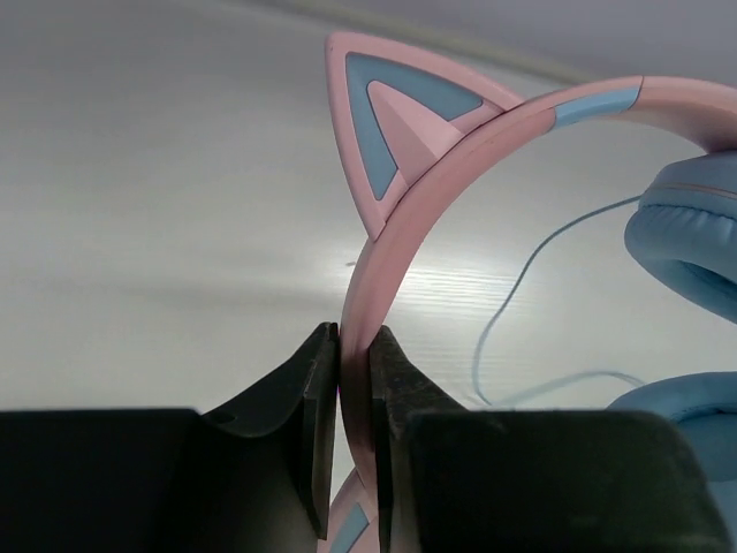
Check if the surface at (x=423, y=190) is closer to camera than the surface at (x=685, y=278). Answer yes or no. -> Yes
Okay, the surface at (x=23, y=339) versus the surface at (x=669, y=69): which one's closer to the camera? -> surface at (x=23, y=339)
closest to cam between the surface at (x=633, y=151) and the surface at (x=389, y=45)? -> surface at (x=389, y=45)
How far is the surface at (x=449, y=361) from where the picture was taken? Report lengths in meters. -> 0.395
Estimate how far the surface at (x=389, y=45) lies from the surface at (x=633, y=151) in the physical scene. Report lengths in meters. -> 0.464
